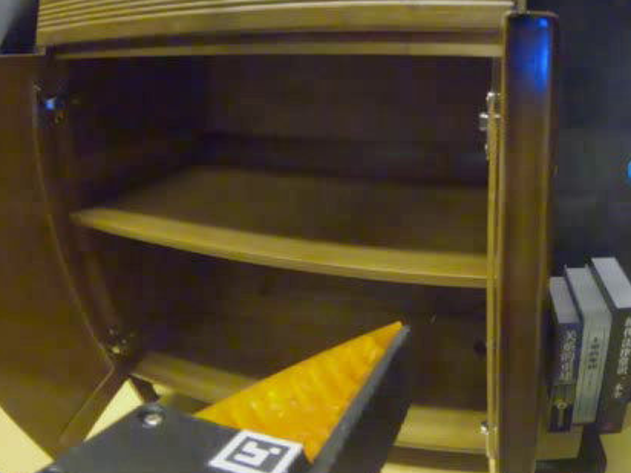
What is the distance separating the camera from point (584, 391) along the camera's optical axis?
0.546 meters

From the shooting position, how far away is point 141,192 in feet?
2.179

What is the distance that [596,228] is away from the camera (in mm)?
639

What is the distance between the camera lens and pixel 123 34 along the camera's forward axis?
1.294ft

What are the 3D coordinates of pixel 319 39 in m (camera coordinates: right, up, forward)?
(-0.005, 0.160, 0.332)

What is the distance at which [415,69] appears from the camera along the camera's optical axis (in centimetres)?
60.3

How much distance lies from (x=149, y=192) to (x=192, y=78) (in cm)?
23.0

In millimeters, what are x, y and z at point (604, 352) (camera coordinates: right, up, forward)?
(327, -180, 505)

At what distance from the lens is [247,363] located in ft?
2.314

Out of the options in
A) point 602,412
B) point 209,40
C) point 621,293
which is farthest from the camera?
point 602,412

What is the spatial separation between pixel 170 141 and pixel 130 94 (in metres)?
0.113

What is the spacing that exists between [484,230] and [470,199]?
0.106 m

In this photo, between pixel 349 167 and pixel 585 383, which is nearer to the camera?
pixel 585 383

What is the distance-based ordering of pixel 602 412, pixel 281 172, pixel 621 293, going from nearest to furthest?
pixel 621 293 → pixel 602 412 → pixel 281 172

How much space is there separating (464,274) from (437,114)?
32.2cm

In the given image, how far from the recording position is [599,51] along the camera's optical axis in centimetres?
52.4

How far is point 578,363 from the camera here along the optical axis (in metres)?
0.529

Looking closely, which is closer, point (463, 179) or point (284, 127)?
point (463, 179)

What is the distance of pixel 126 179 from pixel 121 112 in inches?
4.03

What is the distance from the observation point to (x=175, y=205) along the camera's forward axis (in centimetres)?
61.8

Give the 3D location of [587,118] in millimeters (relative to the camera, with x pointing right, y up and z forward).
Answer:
(372, 181, 572)

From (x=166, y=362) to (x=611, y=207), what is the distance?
2.411ft

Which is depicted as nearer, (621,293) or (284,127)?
(621,293)
